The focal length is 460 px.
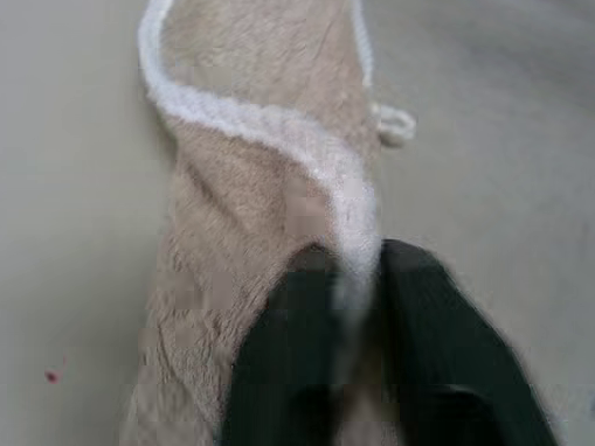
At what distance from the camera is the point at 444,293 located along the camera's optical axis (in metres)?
0.07

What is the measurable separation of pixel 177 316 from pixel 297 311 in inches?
1.57

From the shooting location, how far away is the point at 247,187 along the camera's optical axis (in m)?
0.11

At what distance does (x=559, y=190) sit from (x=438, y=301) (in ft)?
0.59

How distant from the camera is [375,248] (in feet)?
0.27

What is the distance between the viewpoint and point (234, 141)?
0.11 m

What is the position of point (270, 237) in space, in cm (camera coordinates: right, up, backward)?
(-0.6, -0.3, -9.9)

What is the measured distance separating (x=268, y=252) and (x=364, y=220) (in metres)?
0.02

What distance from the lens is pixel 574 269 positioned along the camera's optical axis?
0.609ft

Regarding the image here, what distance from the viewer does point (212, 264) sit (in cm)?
10.4

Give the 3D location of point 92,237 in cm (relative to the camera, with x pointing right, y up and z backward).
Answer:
(-5.8, -0.4, -13.1)

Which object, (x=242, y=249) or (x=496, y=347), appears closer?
(x=496, y=347)

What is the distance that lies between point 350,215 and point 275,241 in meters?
0.02

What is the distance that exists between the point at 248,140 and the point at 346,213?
0.121ft

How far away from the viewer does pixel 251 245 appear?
10.1 centimetres

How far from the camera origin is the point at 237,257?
0.333 ft

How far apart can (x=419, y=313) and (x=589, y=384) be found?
0.413 ft

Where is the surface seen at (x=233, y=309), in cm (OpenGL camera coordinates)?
(-1.3, -1.8, -9.4)

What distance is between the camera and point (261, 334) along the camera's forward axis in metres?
0.07

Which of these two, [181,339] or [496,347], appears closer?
[496,347]
